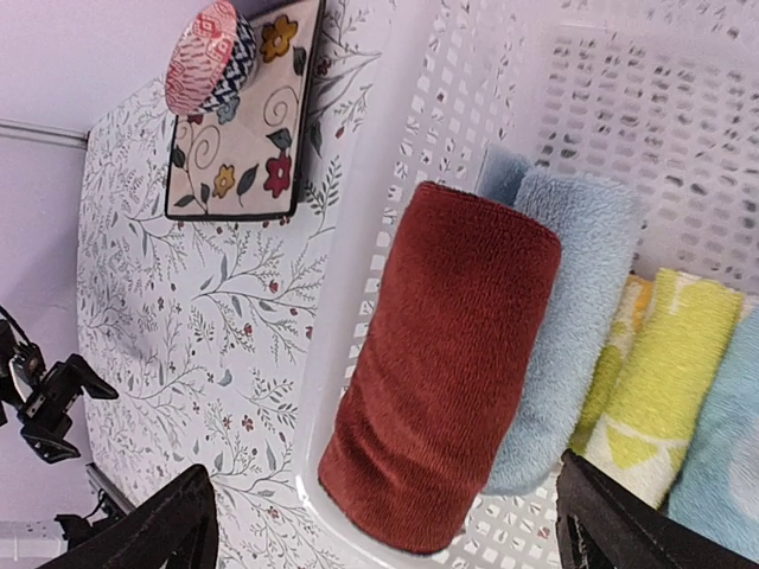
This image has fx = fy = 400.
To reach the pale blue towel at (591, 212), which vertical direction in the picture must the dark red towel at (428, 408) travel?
up
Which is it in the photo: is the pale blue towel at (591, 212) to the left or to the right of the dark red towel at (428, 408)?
right
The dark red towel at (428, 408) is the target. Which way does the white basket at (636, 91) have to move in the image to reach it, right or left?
left
